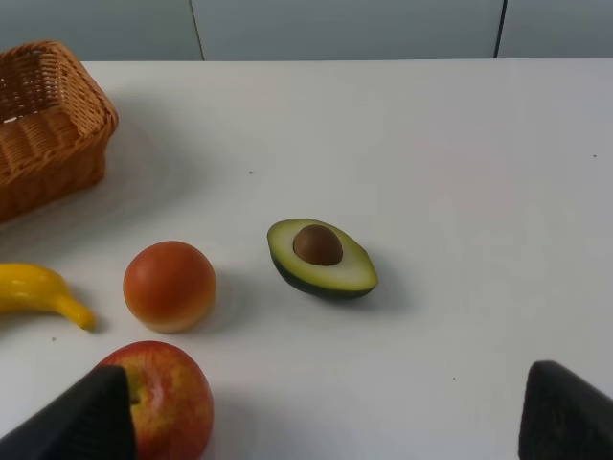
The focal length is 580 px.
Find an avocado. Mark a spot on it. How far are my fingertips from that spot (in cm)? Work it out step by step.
Where the fingertips would meet: at (320, 376), depth ~ 12.0 cm
Avocado: at (321, 257), depth ~ 42.4 cm
Forward = object depth - fingertip depth = 42.4 - 12.0 = 30.4 cm
Right of the fingertips ~ 0.7 cm
Down from the fingertips ~ -1.1 cm
Straight-line distance = sqrt(forward**2 + right**2 + down**2) = sqrt(30.4**2 + 0.7**2 + (-1.1)**2) = 30.4 cm
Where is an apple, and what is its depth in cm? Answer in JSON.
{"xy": [168, 397], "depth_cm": 32.3}
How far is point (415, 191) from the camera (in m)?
0.53
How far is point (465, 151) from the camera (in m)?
0.56
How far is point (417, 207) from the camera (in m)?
0.52
